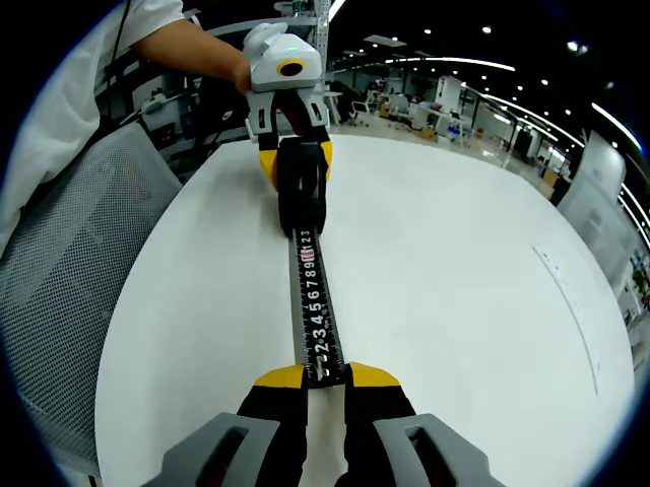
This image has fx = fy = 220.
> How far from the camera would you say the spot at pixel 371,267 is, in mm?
193 millimetres
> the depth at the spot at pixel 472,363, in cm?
12.1 centimetres
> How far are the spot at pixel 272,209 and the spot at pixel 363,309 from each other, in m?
0.168 metres
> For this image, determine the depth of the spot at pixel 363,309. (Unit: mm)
160 millimetres
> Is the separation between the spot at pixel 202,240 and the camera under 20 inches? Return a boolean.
true
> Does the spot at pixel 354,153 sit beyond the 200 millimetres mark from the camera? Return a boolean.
true
